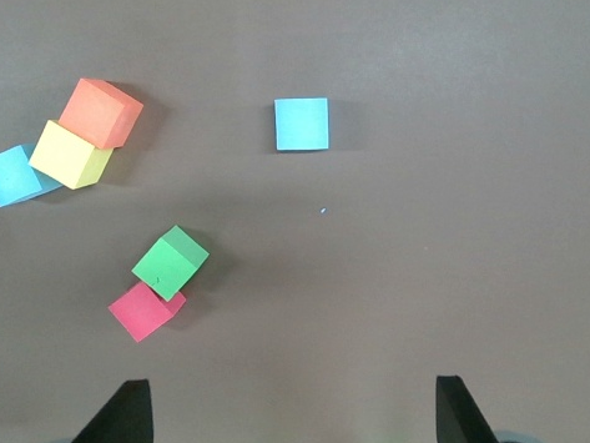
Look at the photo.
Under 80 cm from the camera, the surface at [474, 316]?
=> Yep
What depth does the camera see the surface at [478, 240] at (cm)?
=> 62.9 cm
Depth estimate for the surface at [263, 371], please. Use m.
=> 0.696 m
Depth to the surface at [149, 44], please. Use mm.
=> 608 mm
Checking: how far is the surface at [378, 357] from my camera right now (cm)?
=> 67.7 cm
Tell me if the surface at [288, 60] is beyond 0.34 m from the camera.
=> Yep
